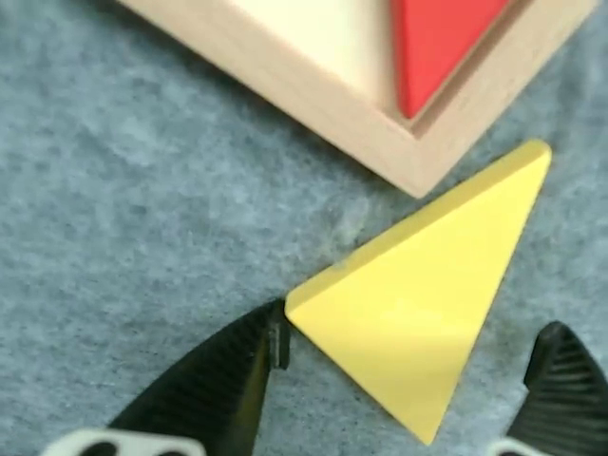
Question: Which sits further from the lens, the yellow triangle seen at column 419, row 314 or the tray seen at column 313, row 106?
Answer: the yellow triangle

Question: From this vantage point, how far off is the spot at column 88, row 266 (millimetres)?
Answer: 107mm

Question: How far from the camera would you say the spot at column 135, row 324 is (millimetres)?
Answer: 117mm

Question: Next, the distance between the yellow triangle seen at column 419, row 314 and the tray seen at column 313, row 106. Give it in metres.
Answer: 0.055m

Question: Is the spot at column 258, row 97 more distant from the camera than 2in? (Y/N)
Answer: Y

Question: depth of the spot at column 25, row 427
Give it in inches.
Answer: 5.5in

